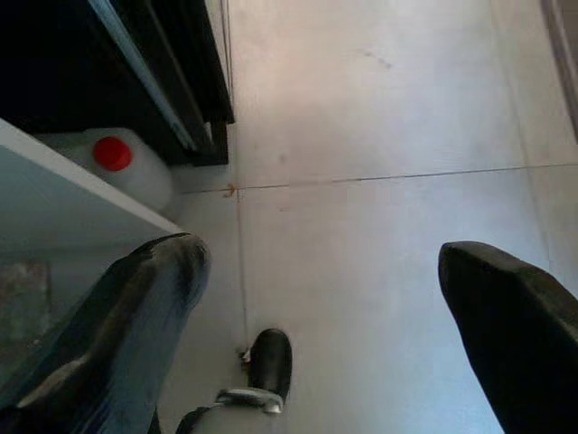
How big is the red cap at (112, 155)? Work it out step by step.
True size ≈ 4.5 cm
Edge pixels: (112, 136), (112, 171)
Size in pixels = 171 − 136 = 35 px
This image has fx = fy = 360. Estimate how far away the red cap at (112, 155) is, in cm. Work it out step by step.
Distance = focal length × true size / size in pixels = 360 × 4.5 / 35 = 46.3 cm
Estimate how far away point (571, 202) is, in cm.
69.2
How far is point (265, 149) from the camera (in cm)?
69.6
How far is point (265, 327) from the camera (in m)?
0.637
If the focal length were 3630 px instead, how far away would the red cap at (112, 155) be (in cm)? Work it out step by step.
Distance = focal length × true size / size in pixels = 3630 × 4.5 / 35 = 466.7 cm
